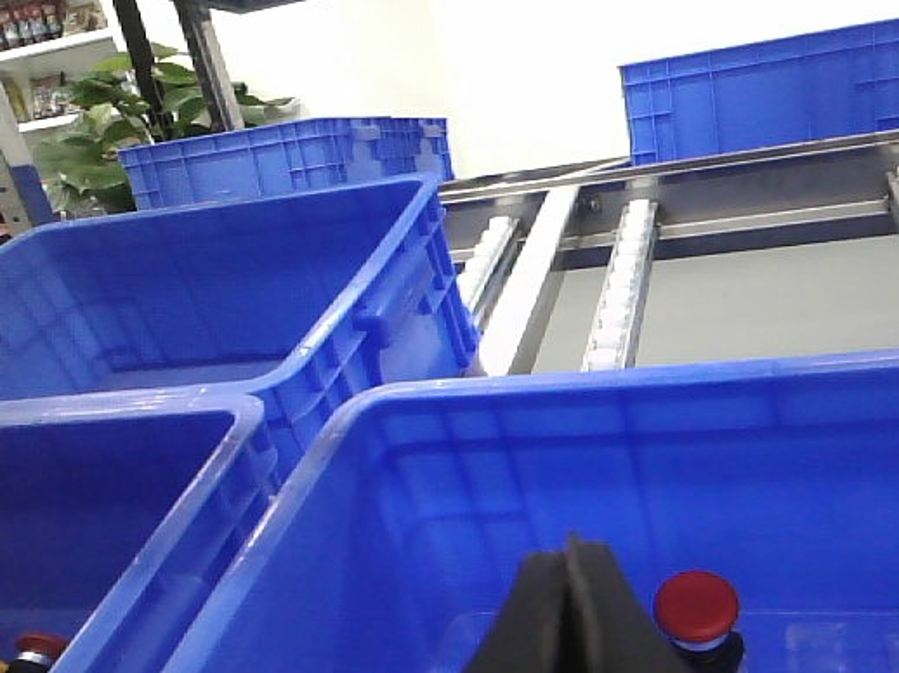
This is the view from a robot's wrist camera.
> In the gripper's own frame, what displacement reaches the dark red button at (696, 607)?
6.3 centimeters to the right, 16.5 centimeters down, 23.4 centimeters forward
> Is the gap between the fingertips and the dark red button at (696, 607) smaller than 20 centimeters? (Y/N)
N
